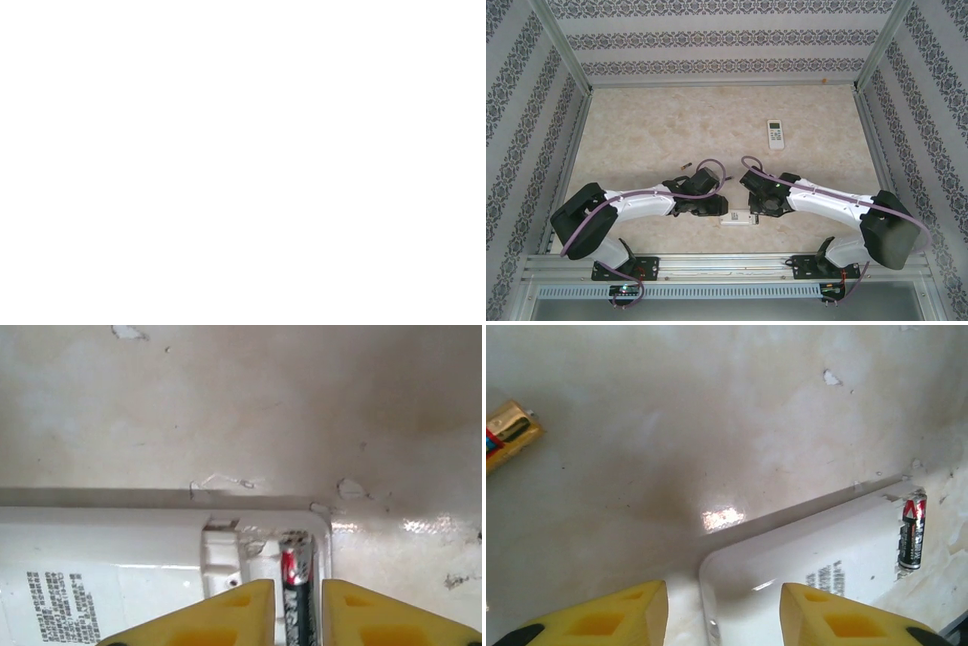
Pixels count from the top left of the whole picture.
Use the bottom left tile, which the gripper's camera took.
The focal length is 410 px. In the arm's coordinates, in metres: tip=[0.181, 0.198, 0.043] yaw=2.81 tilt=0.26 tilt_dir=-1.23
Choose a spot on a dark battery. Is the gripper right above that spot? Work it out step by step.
Dark battery: at (295, 559)
Spot straight below the gripper: (313, 544)
Error right in the picture ≈ -0.004 m
Error up in the picture ≈ -0.004 m
Picture right, in the arm's axes = (cos(yaw), sin(yaw)) = (cos(2.81), sin(2.81)) = (-0.946, 0.326)
Picture up, in the arm's axes = (-sin(yaw), cos(yaw)) = (-0.326, -0.946)
Move = error right × picture right + error up × picture up = -0.004 × (-0.946, 0.326) + (-0.004) × (-0.326, -0.946) = (0.005, 0.002) m
Target = tip + move = (0.181, 0.198) + (0.005, 0.002) = (0.186, 0.200) m
Length of the move = √(0.005² + 0.002²) = 0.005 m
Lined up (within 0.02 m)? 0.005 < 0.02, so yes
